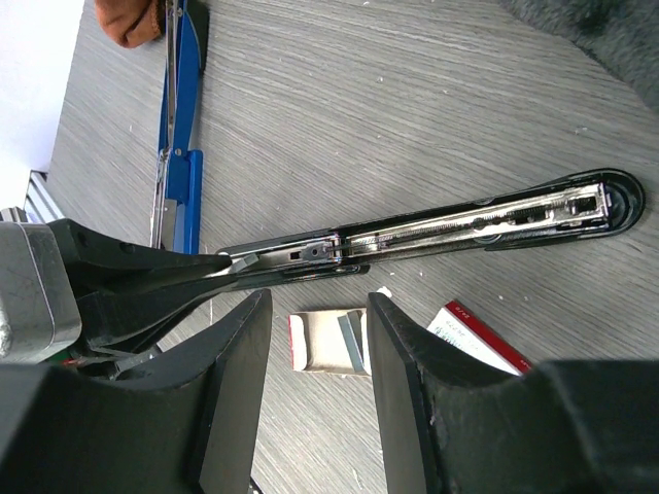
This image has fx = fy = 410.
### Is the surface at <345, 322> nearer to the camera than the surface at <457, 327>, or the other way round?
surface at <457, 327>

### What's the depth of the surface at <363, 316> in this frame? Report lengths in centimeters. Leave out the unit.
24.6

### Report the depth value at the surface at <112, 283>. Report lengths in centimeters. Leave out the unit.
20.9

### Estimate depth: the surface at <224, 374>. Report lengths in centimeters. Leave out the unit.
8.0

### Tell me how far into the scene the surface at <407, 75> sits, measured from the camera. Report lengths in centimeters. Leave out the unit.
23.8

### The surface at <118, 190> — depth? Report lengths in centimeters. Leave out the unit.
46.6

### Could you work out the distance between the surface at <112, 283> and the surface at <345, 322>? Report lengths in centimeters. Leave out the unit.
13.4

